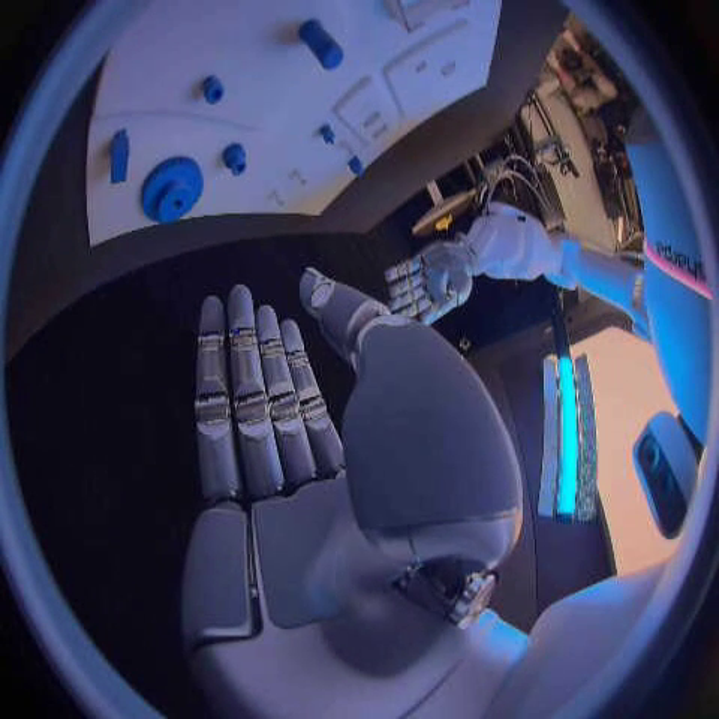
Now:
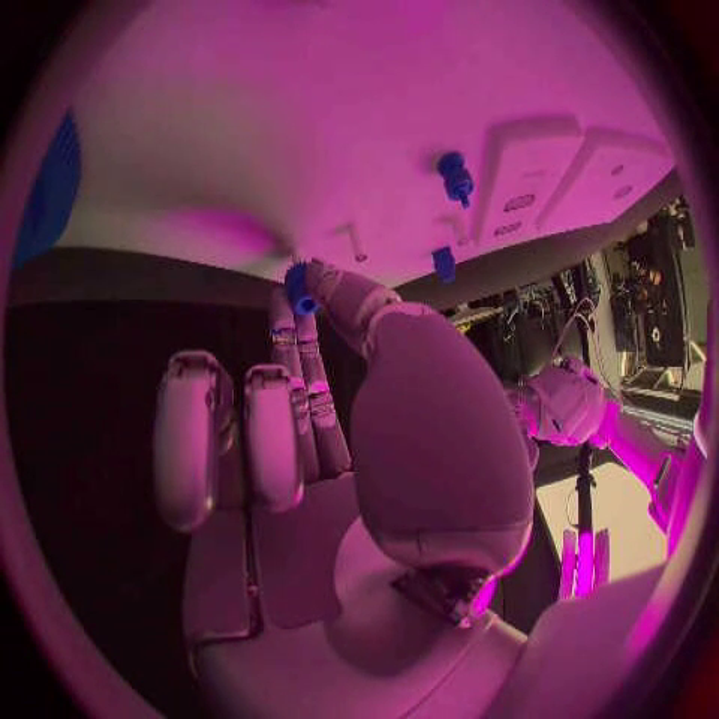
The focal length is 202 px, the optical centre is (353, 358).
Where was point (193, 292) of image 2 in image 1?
[228, 235]
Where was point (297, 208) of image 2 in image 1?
[272, 176]
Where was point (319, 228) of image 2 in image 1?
[283, 179]
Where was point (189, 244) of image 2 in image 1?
[232, 206]
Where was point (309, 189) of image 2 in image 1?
[274, 168]
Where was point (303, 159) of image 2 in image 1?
[270, 161]
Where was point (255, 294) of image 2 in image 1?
[259, 226]
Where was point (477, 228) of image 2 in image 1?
[363, 141]
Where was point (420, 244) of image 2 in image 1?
[336, 164]
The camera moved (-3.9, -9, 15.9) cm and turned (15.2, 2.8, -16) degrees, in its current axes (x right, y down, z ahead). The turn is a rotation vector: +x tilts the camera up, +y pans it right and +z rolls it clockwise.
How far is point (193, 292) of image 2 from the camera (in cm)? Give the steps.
Match in image 1: (228, 235)
Lens distortion: too large to triangulate
Depth ≈ 13.1 cm
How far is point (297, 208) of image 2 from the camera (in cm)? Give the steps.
Match in image 1: (272, 176)
Lens distortion: too large to triangulate
Depth ≈ 8.9 cm
